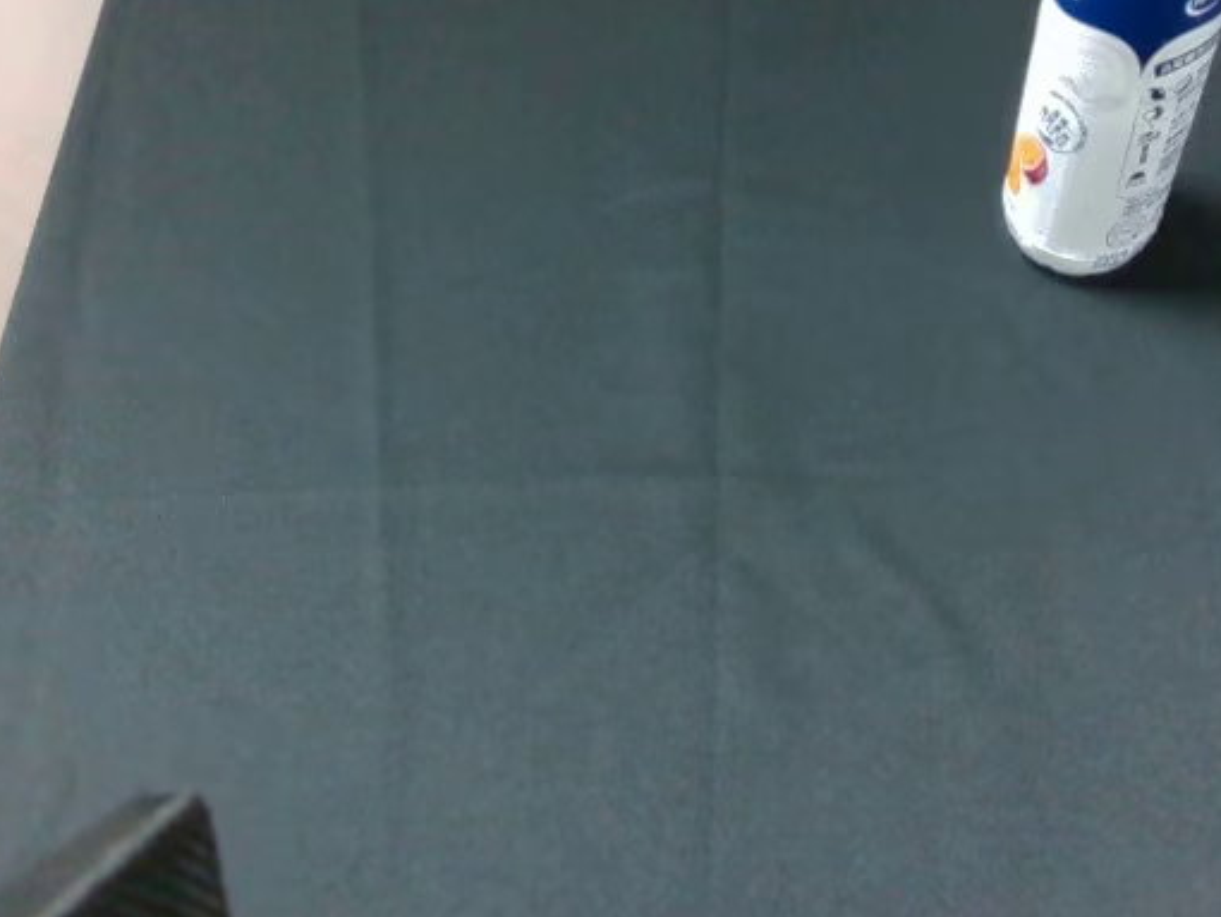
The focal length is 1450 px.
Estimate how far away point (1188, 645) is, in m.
0.407
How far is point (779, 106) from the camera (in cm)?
50.2
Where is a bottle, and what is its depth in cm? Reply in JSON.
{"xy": [1131, 10], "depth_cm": 36.9}
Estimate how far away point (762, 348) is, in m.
0.455
